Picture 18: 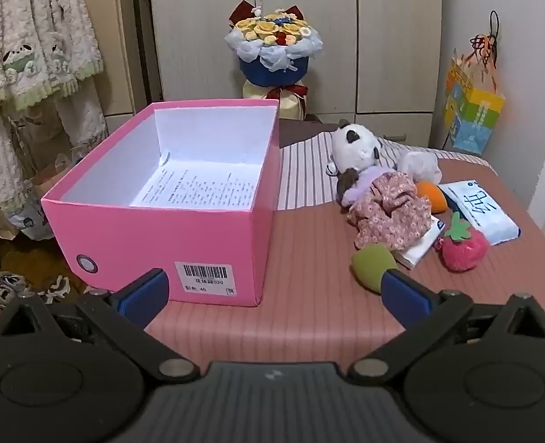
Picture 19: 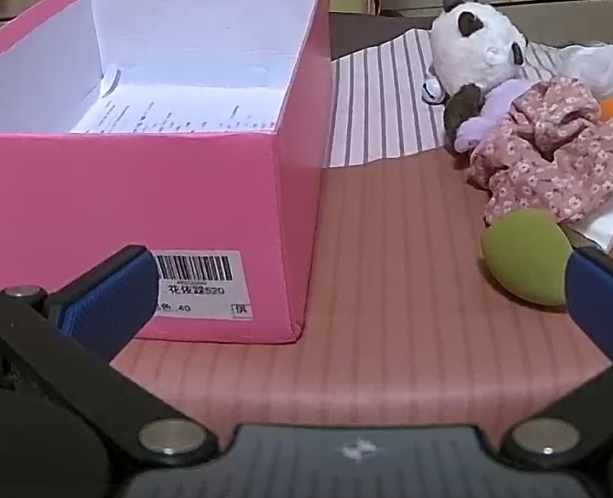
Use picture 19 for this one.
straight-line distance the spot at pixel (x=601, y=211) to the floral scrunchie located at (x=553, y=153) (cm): 4.4
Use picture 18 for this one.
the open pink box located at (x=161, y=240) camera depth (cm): 25.8
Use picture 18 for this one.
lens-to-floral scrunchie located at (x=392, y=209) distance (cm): 34.9
